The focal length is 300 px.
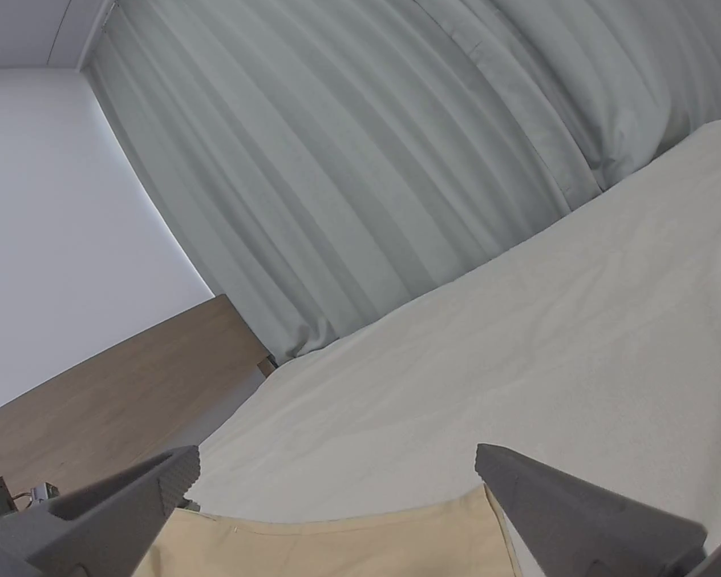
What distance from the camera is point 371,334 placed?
3.153 ft

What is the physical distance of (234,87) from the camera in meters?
1.02

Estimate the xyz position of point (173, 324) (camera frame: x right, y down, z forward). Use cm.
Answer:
(-79.6, 14.8, 110.5)

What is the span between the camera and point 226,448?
2.215 ft

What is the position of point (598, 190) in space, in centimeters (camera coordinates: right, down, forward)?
(71.6, -29.6, 73.6)

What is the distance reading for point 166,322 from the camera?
1090 mm

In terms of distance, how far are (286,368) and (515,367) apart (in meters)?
1.04

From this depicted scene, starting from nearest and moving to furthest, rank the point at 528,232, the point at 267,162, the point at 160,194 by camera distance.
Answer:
the point at 528,232 < the point at 267,162 < the point at 160,194

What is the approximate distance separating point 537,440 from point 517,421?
1.49 inches

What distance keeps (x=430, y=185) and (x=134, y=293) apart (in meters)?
1.27

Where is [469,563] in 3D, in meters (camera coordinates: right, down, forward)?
(0.078, 0.183, 0.147)

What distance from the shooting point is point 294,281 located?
1252mm

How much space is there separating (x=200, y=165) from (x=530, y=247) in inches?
53.82

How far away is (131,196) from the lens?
49.58 inches

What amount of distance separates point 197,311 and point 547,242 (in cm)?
135.3

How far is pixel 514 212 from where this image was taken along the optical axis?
893 millimetres

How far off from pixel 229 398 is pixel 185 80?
149.0cm

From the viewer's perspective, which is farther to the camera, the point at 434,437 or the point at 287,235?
the point at 287,235

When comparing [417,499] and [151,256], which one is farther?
[151,256]

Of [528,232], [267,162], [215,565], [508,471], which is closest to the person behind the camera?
[508,471]

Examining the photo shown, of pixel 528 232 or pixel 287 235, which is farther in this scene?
pixel 287 235

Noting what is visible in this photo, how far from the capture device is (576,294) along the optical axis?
39.4 cm

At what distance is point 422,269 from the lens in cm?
103.3
